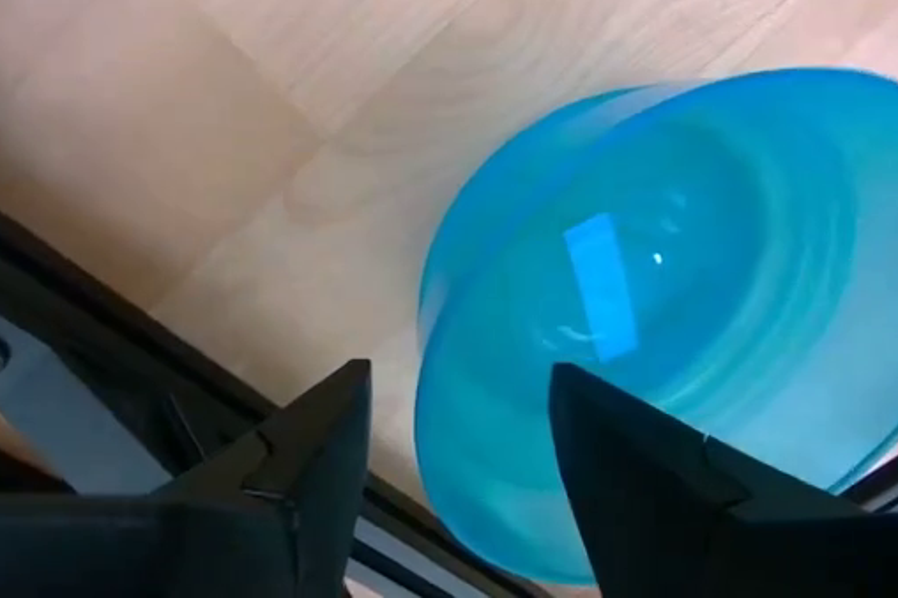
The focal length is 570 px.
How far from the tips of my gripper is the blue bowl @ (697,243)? About 2.9 inches.
